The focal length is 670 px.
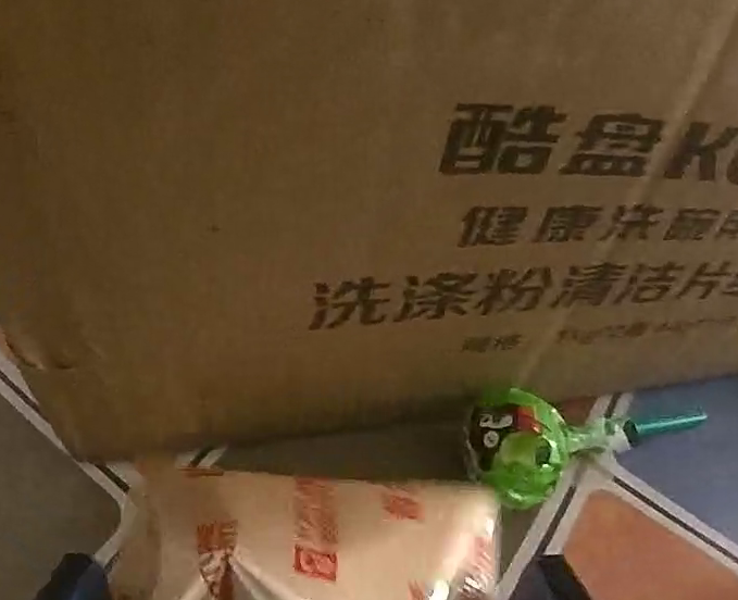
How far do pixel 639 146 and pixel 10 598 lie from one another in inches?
5.77

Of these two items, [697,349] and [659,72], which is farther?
[697,349]

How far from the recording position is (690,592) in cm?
13.7

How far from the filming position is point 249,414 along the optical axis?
128 mm

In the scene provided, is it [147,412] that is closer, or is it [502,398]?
[147,412]

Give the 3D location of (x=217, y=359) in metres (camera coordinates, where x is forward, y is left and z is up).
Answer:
(0.111, 0.026, -0.010)

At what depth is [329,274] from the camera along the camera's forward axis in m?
0.10

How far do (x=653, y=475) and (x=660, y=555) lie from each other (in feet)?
0.07

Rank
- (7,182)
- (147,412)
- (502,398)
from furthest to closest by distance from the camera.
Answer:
(502,398) → (147,412) → (7,182)

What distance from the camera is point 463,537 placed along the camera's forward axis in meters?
0.11

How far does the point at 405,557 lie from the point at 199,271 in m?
0.06

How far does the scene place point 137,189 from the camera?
7.8 centimetres

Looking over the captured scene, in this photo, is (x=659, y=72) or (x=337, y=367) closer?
(x=659, y=72)

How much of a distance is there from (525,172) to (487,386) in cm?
6.3

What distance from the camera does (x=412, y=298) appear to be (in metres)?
0.11

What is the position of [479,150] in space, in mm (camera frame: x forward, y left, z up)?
(86, -15, 20)

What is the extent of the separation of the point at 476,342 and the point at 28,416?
0.351 feet

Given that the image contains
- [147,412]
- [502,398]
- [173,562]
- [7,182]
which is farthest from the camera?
[502,398]

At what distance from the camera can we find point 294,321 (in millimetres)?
108

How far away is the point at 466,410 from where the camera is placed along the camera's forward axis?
0.488 feet

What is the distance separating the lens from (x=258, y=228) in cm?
8.9

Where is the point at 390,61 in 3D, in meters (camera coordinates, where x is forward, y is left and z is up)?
(0.072, -0.003, 0.027)

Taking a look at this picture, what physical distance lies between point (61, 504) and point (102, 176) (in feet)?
0.30
